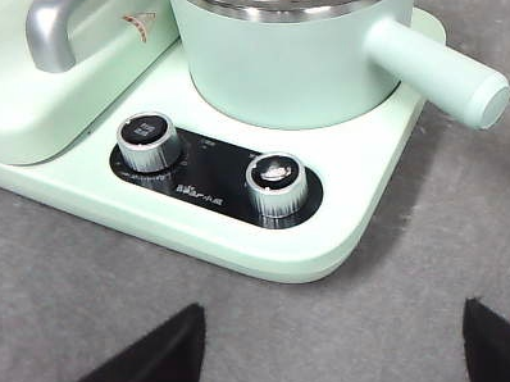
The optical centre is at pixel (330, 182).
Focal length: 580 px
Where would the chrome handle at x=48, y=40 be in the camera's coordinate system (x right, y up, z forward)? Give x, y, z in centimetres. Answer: -16.5, 8.3, 34.0
